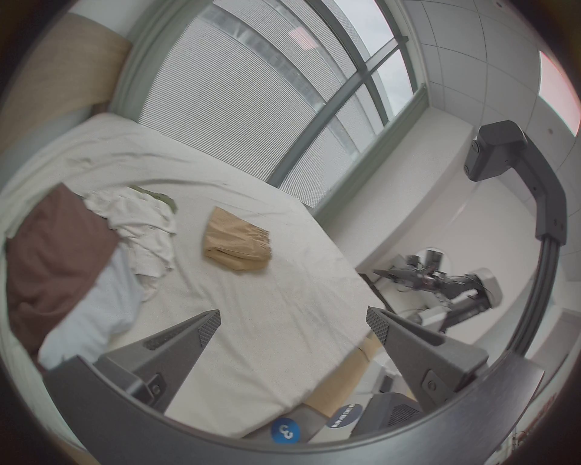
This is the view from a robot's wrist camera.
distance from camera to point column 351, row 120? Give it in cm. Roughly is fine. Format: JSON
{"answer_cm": 142}
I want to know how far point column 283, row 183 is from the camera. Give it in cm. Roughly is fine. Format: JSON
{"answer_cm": 165}
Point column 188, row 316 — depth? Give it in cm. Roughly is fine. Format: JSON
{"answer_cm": 27}
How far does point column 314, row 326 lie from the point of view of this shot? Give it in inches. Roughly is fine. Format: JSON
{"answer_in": 19}
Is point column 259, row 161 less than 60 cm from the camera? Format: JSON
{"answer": false}
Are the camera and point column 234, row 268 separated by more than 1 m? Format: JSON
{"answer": false}
